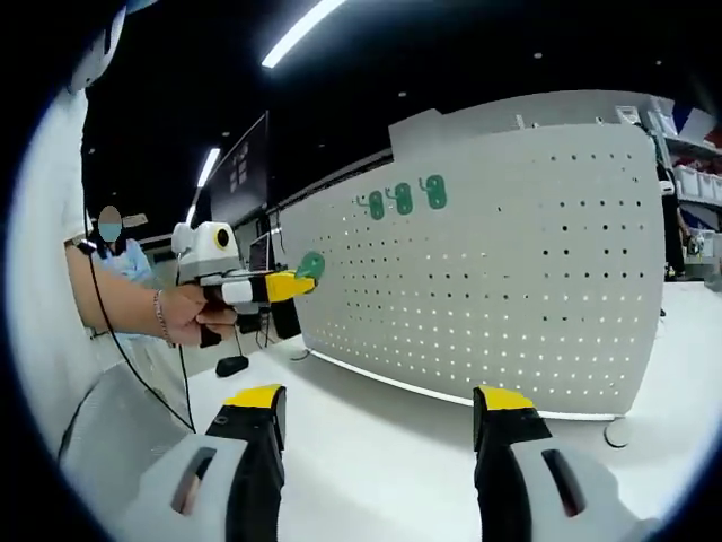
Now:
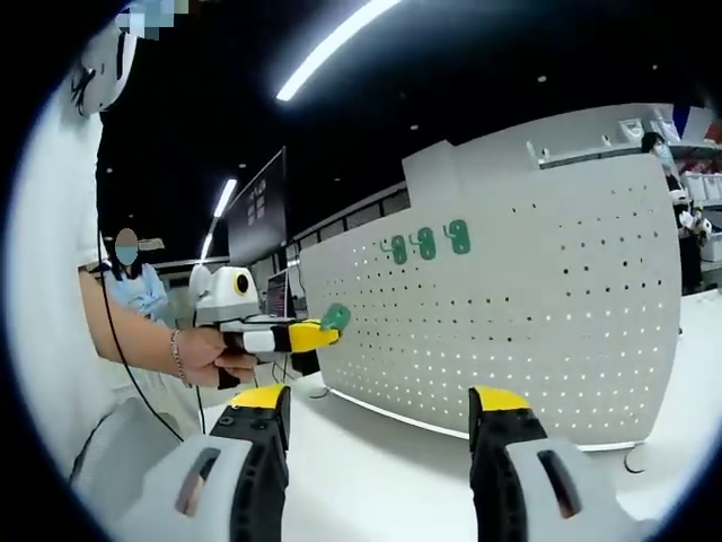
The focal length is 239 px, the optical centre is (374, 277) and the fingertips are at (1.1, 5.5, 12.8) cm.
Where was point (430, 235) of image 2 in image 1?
[407, 190]
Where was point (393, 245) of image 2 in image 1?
[370, 200]
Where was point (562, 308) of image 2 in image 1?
[541, 267]
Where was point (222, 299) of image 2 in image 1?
[203, 254]
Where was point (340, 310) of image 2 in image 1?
[316, 257]
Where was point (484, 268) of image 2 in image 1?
[463, 223]
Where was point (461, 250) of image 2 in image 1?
[438, 204]
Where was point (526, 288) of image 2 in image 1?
[505, 245]
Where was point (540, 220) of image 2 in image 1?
[521, 178]
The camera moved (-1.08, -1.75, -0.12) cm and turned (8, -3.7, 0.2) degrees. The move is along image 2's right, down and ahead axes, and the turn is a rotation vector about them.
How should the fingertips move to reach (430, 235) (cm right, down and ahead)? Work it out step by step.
In image 1: (407, 190)
Lens distortion: too large to triangulate
Depth ≈ 32.4 cm
Right of the camera ≈ 7.8 cm
Down from the camera ≈ -5.9 cm
Offset = (right, down, depth) - fingertips = (7.8, -5.9, 32.4) - (1.1, 5.5, 12.8) = (6.7, -11.4, 19.6) cm
If I closed now, would that point be between the fingertips? no
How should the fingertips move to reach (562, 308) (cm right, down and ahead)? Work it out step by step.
In image 1: (541, 267)
Lens distortion: too large to triangulate
Depth ≈ 20.7 cm
Right of the camera ≈ 21.3 cm
Down from the camera ≈ 3.5 cm
Offset = (right, down, depth) - fingertips = (21.3, 3.5, 20.7) - (1.1, 5.5, 12.8) = (20.2, -2.0, 7.9) cm
If I closed now, would that point be between the fingertips? no
